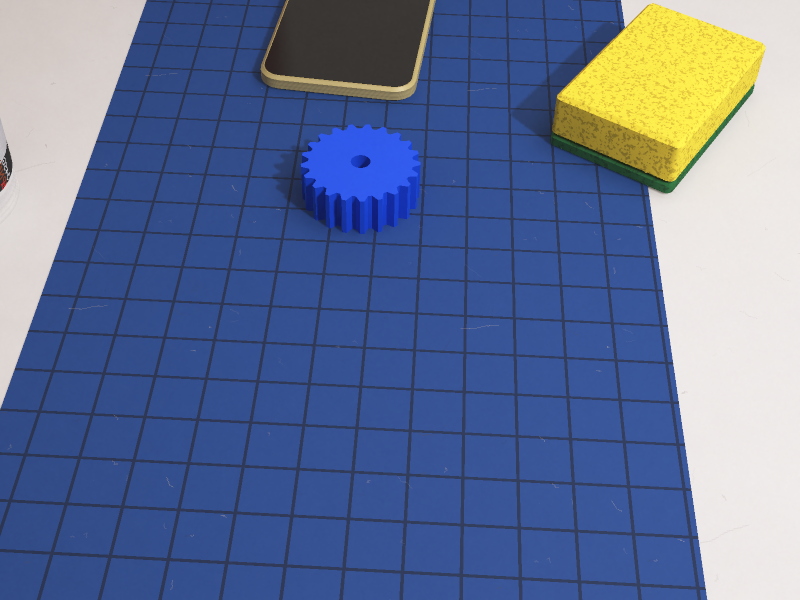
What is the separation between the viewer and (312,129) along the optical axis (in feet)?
1.833

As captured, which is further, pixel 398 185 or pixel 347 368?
pixel 398 185

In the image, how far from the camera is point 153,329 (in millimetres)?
470

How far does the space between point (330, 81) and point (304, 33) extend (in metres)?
0.042

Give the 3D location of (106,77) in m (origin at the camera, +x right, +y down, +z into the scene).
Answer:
(-0.145, -0.110, 0.584)

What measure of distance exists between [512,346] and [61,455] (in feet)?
0.577

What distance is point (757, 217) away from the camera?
523 mm

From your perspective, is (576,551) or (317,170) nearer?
(576,551)

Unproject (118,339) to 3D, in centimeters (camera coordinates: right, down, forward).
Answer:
(-11.1, 1.6, 46.6)

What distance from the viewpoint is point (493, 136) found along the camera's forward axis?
55.8cm

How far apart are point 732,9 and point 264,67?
0.842 feet

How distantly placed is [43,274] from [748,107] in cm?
34.1

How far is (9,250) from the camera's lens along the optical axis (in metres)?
0.499

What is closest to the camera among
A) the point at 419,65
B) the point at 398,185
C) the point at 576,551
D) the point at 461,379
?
the point at 576,551

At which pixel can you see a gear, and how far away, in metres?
(360, 178), 0.506 metres

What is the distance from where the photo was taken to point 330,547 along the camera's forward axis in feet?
1.322

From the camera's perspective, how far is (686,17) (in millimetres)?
578

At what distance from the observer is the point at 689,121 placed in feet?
1.711
